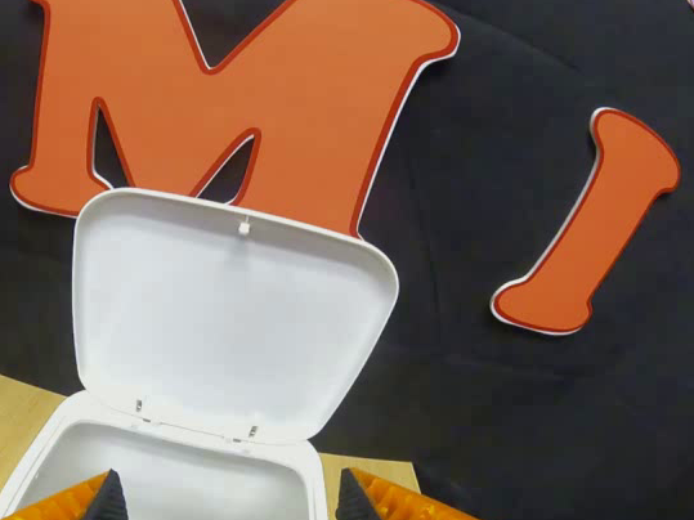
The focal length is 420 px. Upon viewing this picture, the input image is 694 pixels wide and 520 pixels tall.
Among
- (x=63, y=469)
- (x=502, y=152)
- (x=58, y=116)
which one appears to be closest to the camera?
(x=63, y=469)

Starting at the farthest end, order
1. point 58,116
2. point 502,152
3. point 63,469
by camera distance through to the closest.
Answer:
point 502,152 → point 58,116 → point 63,469

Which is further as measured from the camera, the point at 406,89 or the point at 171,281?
the point at 406,89

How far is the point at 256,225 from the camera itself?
201 mm

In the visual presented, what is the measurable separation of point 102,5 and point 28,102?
0.384ft

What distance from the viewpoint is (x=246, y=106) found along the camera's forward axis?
284mm

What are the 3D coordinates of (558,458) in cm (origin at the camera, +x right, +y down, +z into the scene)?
(39.7, 35.5, 56.8)

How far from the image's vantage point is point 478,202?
1.221 ft

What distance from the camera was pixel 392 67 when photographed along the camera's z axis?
283mm

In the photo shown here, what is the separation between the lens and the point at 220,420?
0.27m

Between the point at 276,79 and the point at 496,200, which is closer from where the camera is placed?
the point at 276,79

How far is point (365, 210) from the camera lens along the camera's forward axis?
356 millimetres

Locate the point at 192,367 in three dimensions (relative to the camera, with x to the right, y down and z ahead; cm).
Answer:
(-10.1, 8.2, 25.2)

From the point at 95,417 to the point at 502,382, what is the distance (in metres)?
0.51

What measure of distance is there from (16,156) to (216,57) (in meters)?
0.21

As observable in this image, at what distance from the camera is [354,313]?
0.25 meters

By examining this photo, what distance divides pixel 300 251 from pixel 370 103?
15.8cm

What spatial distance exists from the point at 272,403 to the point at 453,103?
303mm

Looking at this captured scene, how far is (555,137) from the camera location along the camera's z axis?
34.9 cm

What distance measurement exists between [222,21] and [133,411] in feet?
1.12

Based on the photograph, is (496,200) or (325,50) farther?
(496,200)

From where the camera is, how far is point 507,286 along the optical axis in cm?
42.6

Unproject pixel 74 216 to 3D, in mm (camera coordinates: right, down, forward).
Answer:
(-241, -51, 312)
